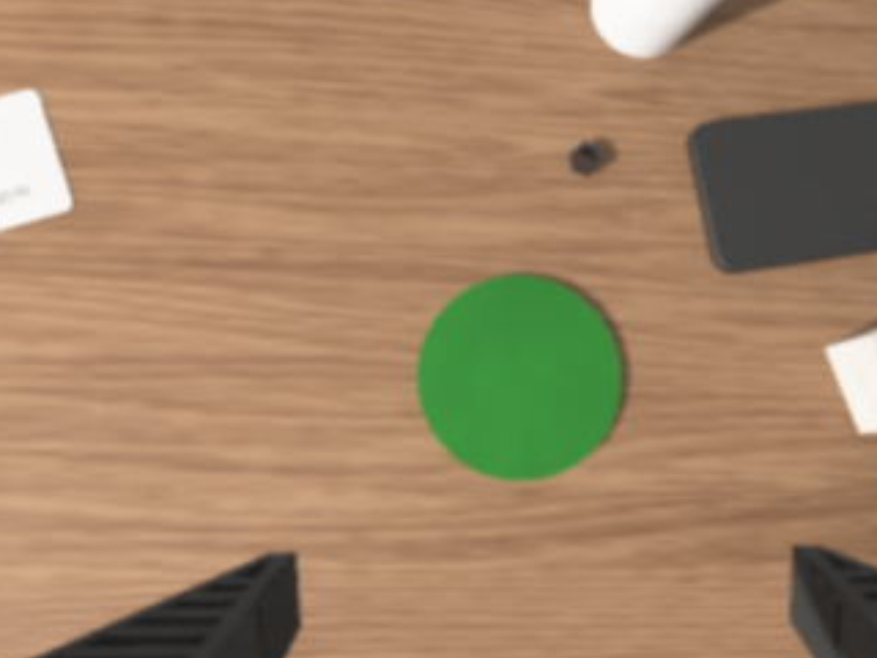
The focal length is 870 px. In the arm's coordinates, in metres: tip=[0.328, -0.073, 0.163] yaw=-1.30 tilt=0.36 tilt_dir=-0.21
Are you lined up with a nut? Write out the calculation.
Nut: at (585, 149)
Going straight down, the gripper lands at: (450, 527)
Offset right in the image ≈ 0.061 m
Offset up in the image ≈ 0.168 m
Image right, in the arm's axes = (cos(yaw), sin(yaw)) = (cos(-1.30), sin(-1.30)) = (0.267, -0.964)
Image up, in the arm's axes = (-sin(yaw), cos(yaw)) = (0.964, 0.267)
Move = offset right × image right + offset up × image up = 0.061 × (0.267, -0.964) + 0.168 × (0.964, 0.267) = (0.178, -0.014) m
Goal = tip + move = (0.328, -0.073) + (0.178, -0.014) = (0.506, -0.087) m
Distance to move = √(0.178² + (-0.014)²) = 0.179 m
Lined up (within 0.02 m)? 0.179 ≥ 0.02, so no
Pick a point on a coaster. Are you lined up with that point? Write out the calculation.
Coaster: at (519, 379)
Going straight down, the gripper lands at: (450, 527)
Offset right in the image ≈ 0.030 m
Offset up in the image ≈ 0.062 m
Image right, in the arm's axes = (cos(yaw), sin(yaw)) = (cos(-1.30), sin(-1.30)) = (0.267, -0.964)
Image up, in the arm's axes = (-sin(yaw), cos(yaw)) = (0.964, 0.267)
Move = offset right × image right + offset up × image up = 0.030 × (0.267, -0.964) + 0.062 × (0.964, 0.267) = (0.068, -0.012) m
Goal = tip + move = (0.328, -0.073) + (0.068, -0.012) = (0.396, -0.085) m
Distance to move = √(0.068² + (-0.012)²) = 0.069 m
Lined up (within 0.02 m)? 0.069 ≥ 0.02, so no
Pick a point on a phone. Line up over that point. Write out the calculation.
Phone: at (840, 182)
Going straight down, the gripper lands at: (450, 527)
Offset right in the image ≈ 0.184 m
Offset up in the image ≈ 0.157 m
Image right, in the arm's axes = (cos(yaw), sin(yaw)) = (cos(-1.30), sin(-1.30)) = (0.267, -0.964)
Image up, in the arm's axes = (-sin(yaw), cos(yaw)) = (0.964, 0.267)
Move = offset right × image right + offset up × image up = 0.184 × (0.267, -0.964) + 0.157 × (0.964, 0.267) = (0.200, -0.135) m
Goal = tip + move = (0.328, -0.073) + (0.200, -0.135) = (0.528, -0.208) m
Distance to move = √(0.200² + (-0.135)²) = 0.241 m
Lined up to begin with (within 0.02 m)? 0.241 ≥ 0.02, so no
